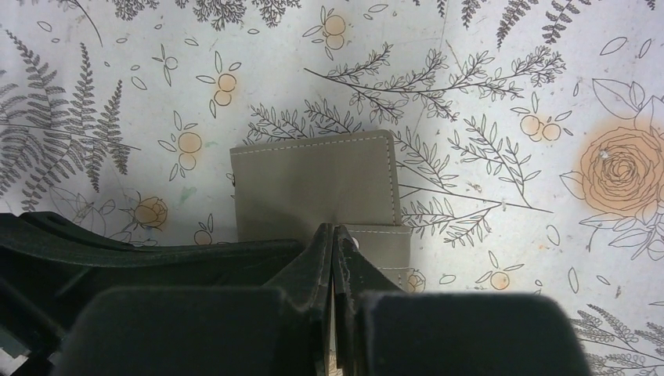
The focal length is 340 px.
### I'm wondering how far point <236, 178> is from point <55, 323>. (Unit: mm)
90 mm

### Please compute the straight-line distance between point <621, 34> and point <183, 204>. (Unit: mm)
226 mm

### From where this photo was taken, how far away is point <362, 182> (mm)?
159 mm

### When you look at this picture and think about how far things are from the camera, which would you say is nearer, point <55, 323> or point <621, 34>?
Point <55, 323>

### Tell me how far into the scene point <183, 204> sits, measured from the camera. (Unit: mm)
179 mm

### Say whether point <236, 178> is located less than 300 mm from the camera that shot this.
Yes

